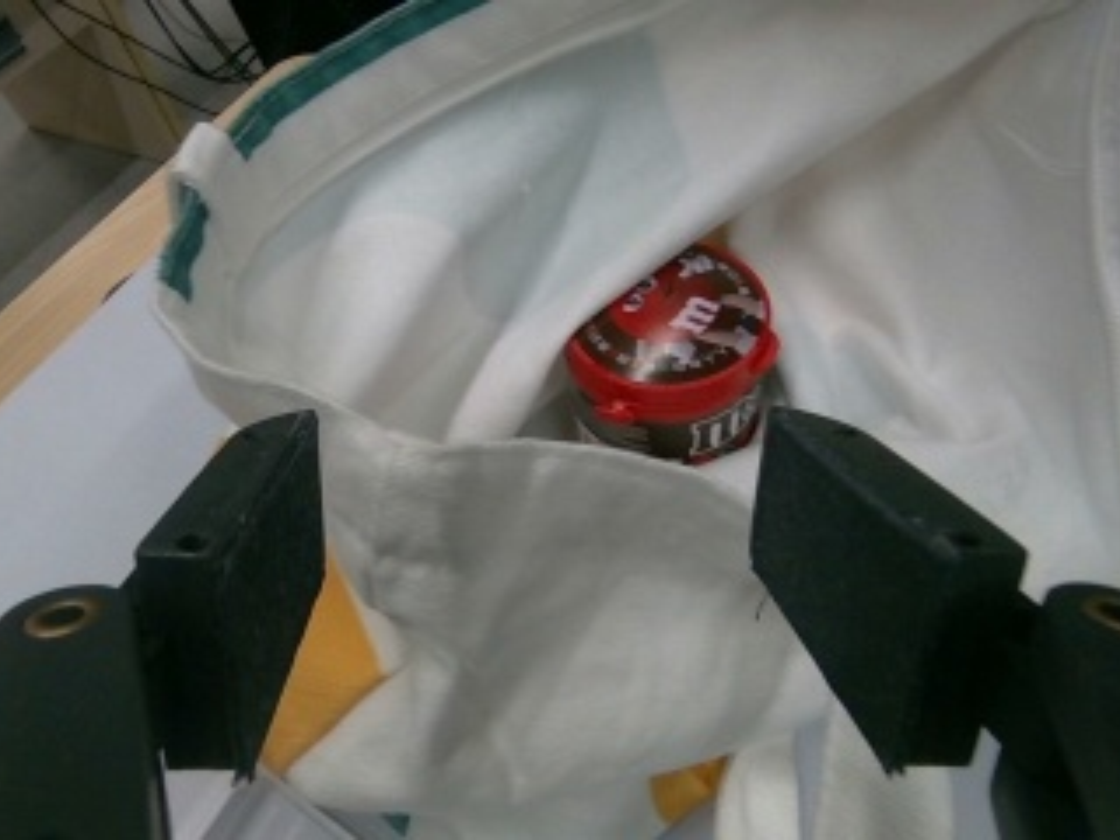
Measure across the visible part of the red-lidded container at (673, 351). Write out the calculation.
Actual size ≈ 6.3 cm
Edges: (627, 294), (741, 445)
Size in pixels = √((741 - 627)² + (445 - 294)²) = 189 px
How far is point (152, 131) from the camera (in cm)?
158.5
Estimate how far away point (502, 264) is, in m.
0.26
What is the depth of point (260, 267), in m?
0.22
